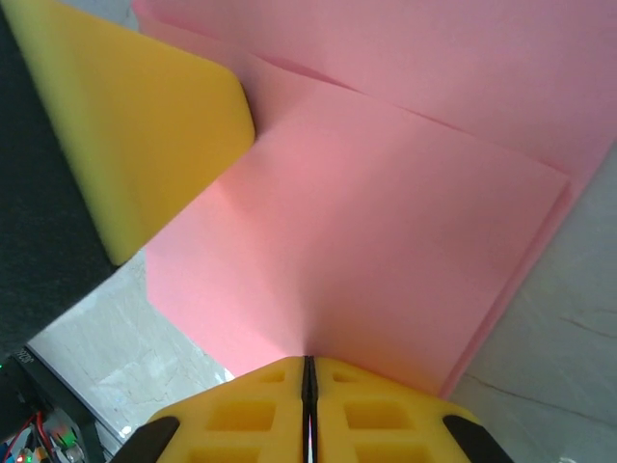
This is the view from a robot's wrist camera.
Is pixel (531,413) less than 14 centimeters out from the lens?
yes
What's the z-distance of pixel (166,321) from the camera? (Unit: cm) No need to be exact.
14 centimeters
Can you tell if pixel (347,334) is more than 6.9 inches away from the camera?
no
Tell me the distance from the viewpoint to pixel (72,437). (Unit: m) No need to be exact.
0.26 meters
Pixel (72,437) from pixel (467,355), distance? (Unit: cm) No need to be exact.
30 centimeters
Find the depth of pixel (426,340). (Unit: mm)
74 millimeters
